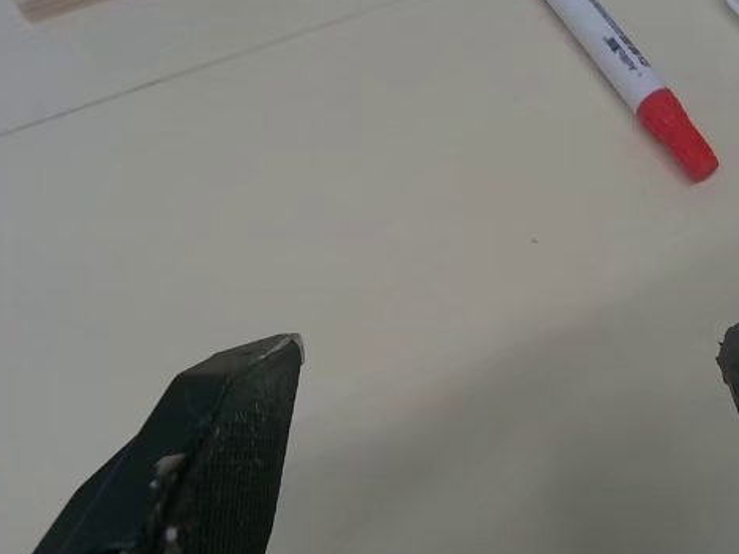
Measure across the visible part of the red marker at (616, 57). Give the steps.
Actual span ≈ 1.4 cm
Opposite edges: (600, 71), (633, 44)
Span in the image = √((633 - 600)² + (71 - 44)²) = 43 px
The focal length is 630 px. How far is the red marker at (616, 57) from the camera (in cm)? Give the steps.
Distance from the camera = focal length × actual span / span in the image = 630 × 1.4 / 43 = 20.5 cm
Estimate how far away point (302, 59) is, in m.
0.241
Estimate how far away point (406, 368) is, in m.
0.162
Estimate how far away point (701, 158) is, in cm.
19.4
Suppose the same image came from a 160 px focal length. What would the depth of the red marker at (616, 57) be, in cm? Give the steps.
Distance from the camera = focal length × actual span / span in the image = 160 × 1.4 / 43 = 5.2 cm
